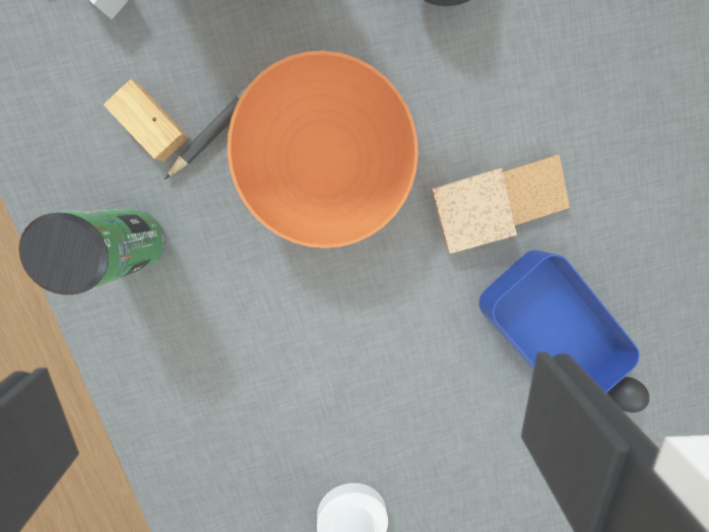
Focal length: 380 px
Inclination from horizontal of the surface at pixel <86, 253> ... 0 degrees
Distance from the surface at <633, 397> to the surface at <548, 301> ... 15cm
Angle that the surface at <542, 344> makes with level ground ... 0 degrees
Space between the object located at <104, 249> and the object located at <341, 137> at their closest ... 10cm
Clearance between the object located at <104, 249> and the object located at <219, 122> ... 4cm
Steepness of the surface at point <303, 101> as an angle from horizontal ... 41 degrees
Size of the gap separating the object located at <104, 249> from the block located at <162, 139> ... 6cm
